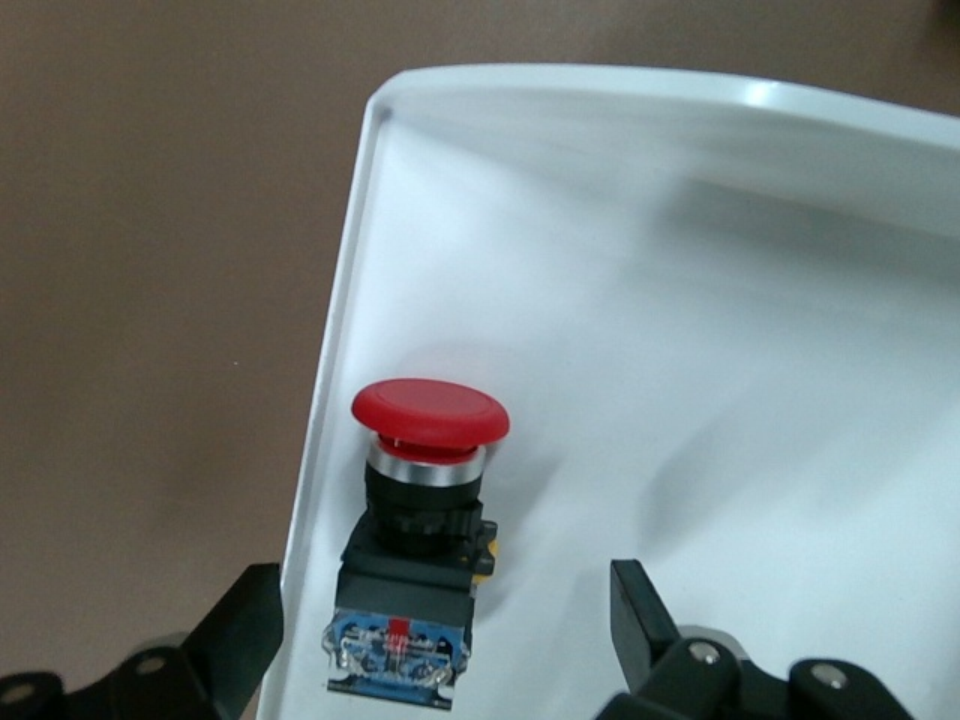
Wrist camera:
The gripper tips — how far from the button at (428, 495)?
Estimated at 39 millimetres.

